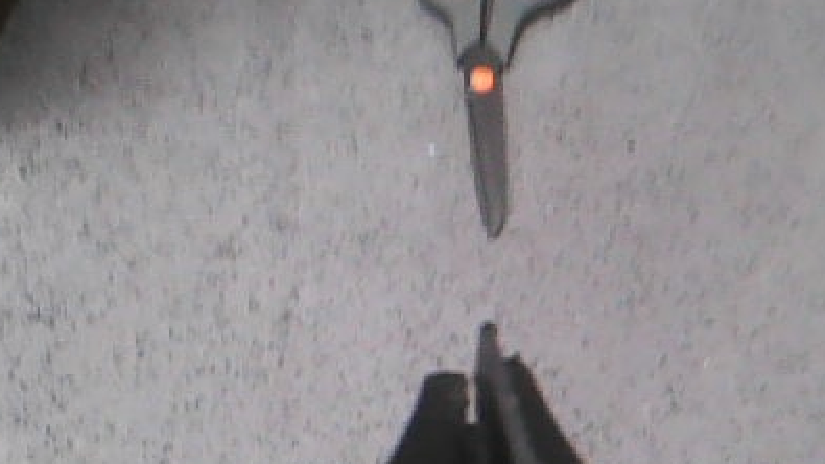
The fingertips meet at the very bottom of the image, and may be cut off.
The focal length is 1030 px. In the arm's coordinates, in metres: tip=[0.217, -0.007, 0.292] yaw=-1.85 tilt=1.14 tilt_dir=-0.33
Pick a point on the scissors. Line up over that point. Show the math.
Scissors: at (487, 42)
Where the gripper would land: below the image
Offset right in the image ≈ 0.023 m
Offset up in the image ≈ 0.295 m
Image right, in the arm's axes = (cos(yaw), sin(yaw)) = (cos(-1.85), sin(-1.85)) = (-0.276, -0.961)
Image up, in the arm's axes = (-sin(yaw), cos(yaw)) = (0.961, -0.276)
Move = offset right × image right + offset up × image up = 0.023 × (-0.276, -0.961) + 0.295 × (0.961, -0.276) = (0.277, -0.104) m
Target = tip + move = (0.217, -0.007) + (0.277, -0.104) = (0.494, -0.111) m
Distance to move = √(0.277² + (-0.104)²) = 0.296 m
Lined up to begin with (within 0.02 m)? 0.296 ≥ 0.02, so no
